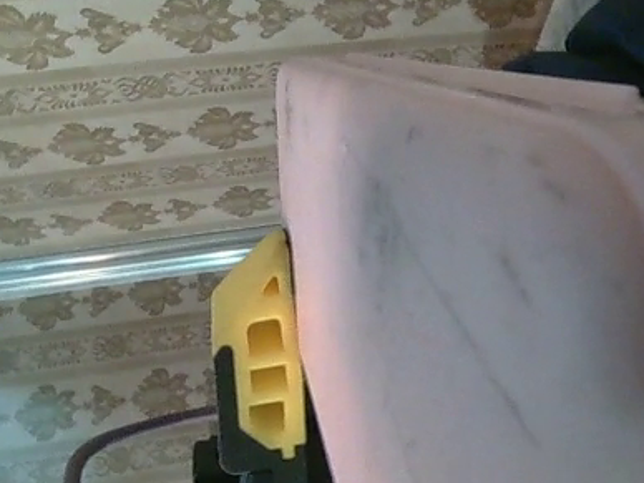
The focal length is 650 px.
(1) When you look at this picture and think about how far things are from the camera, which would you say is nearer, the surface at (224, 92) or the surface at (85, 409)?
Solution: The surface at (224, 92).
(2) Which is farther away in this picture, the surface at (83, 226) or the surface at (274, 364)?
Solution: The surface at (83, 226).
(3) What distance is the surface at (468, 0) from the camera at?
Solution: About 575 mm.
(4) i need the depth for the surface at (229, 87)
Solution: About 640 mm.
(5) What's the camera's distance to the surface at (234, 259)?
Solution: About 868 mm.
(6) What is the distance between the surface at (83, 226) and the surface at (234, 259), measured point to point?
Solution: About 184 mm.
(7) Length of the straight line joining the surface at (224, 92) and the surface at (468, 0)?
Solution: About 242 mm.
